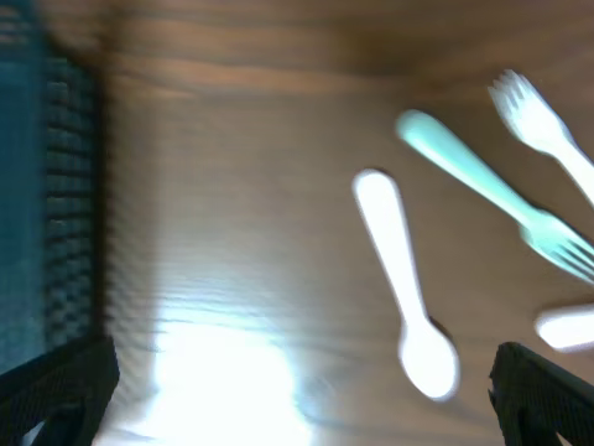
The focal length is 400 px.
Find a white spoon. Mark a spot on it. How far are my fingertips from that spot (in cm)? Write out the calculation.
Where the fingertips would meet: pixel (299, 369), depth ≈ 9.5 cm
White spoon: pixel (426, 351), depth ≈ 27.5 cm
Forward = object depth - fingertip depth = 27.5 - 9.5 = 18.0 cm
Right of the fingertips ≈ 8.6 cm
Down from the fingertips ≈ 5.4 cm
Total distance = sqrt(forward^2 + right^2 + down^2) = sqrt(18.0^2 + 8.6^2 + 5.4^2) = 20.7 cm
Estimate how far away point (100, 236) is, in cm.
27.0
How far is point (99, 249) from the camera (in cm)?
27.1
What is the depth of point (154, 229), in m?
0.270
